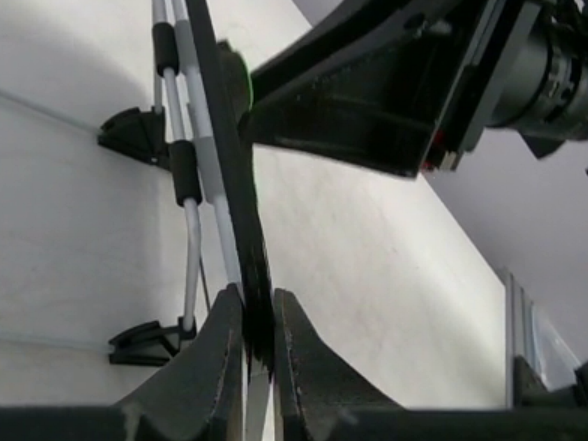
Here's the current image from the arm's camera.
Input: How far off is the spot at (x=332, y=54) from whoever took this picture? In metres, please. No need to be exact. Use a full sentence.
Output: The range from the camera to the spot at (x=332, y=54) is 0.24 m.
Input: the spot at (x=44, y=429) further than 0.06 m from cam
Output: no
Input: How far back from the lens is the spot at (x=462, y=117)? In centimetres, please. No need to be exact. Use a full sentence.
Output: Seen from the camera, the spot at (x=462, y=117) lies at a depth of 25 cm.
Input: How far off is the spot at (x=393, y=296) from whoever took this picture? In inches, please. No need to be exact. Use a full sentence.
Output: The spot at (x=393, y=296) has a depth from the camera of 23 in.
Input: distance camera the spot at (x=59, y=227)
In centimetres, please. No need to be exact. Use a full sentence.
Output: Looking through the camera, the spot at (x=59, y=227) is about 32 cm away.
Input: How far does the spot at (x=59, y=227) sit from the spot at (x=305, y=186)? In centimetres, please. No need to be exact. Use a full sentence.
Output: The estimated distance from the spot at (x=59, y=227) to the spot at (x=305, y=186) is 29 cm.
